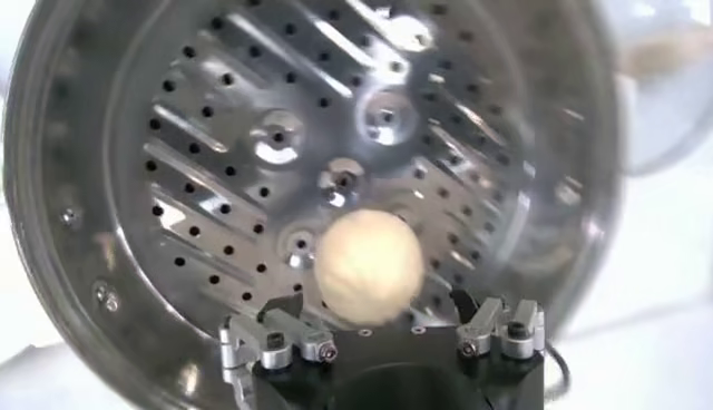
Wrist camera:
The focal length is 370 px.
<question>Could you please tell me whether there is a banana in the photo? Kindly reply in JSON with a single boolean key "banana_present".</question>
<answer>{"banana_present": false}</answer>
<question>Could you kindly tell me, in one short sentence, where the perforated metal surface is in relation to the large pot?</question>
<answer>The perforated metal surface is inside the large pot.</answer>
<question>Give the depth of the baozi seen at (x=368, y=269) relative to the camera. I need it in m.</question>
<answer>approximately 0.217 m</answer>
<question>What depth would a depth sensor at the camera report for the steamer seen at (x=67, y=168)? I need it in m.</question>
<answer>approximately 0.172 m</answer>
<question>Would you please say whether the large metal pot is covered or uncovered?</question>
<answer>Uncovered</answer>
